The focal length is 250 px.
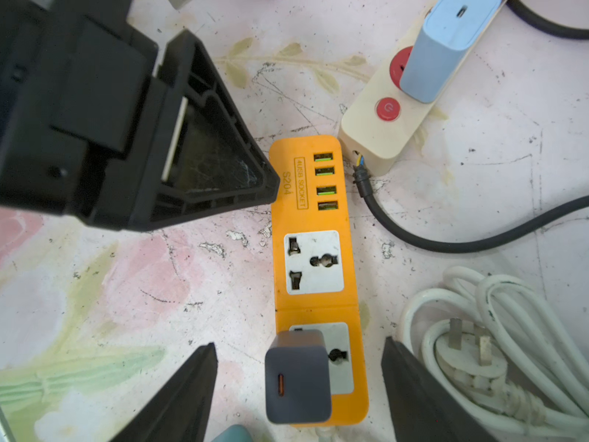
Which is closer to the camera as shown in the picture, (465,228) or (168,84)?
(168,84)

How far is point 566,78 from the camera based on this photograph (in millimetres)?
199

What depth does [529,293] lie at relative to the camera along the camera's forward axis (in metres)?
0.133

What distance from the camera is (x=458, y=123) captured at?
19.6 cm

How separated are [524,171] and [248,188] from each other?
20.7 cm

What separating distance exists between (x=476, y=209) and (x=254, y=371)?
0.627ft

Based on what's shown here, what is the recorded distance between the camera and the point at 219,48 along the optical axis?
8.67 inches

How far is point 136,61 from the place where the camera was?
0.071 meters

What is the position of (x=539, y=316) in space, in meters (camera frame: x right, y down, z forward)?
(0.144, 0.052, 0.144)

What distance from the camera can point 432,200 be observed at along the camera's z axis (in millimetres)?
184

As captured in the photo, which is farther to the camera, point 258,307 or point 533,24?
point 533,24

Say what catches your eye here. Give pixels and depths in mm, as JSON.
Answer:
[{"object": "orange socket strip", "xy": [313, 260], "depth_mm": 150}]

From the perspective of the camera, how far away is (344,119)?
6.66 inches

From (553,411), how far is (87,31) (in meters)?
0.249

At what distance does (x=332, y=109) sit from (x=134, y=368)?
230 mm

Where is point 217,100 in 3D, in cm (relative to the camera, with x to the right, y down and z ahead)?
(-3.1, -4.6, 10.0)

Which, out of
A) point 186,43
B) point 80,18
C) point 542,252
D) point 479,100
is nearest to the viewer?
point 80,18

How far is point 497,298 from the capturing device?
0.136 metres
